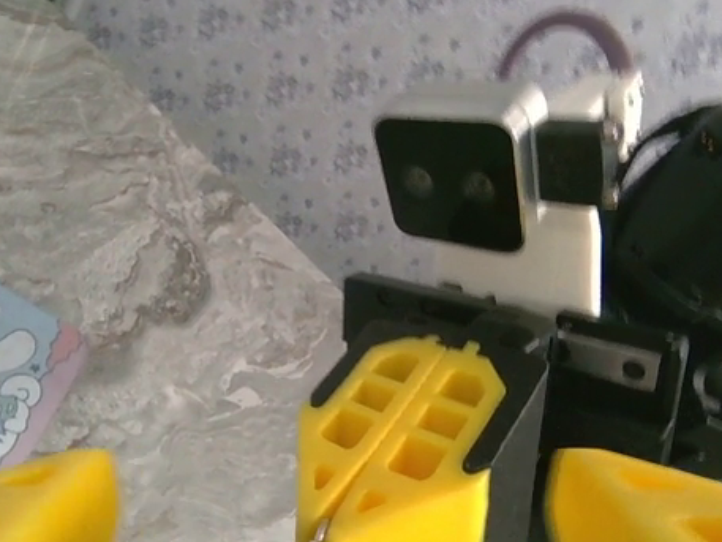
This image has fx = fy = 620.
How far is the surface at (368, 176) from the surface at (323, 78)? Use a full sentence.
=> The vector from the surface at (368, 176) to the surface at (323, 78) has a length of 0.121 m.
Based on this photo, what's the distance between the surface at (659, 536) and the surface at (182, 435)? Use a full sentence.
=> Measured in 3D, the distance from the surface at (659, 536) to the surface at (182, 435) is 0.453 m.
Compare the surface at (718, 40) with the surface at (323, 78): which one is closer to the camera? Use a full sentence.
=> Of the surface at (718, 40) and the surface at (323, 78), nearest the camera position is the surface at (718, 40).
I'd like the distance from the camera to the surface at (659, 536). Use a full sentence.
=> Relative to the camera, the surface at (659, 536) sits at a depth of 0.068 m.
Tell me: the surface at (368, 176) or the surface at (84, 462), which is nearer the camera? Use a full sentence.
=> Comparing the surface at (368, 176) and the surface at (84, 462), the smaller distance from the camera belongs to the surface at (84, 462).
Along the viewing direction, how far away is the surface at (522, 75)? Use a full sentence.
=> The distance from the camera to the surface at (522, 75) is 0.621 m.
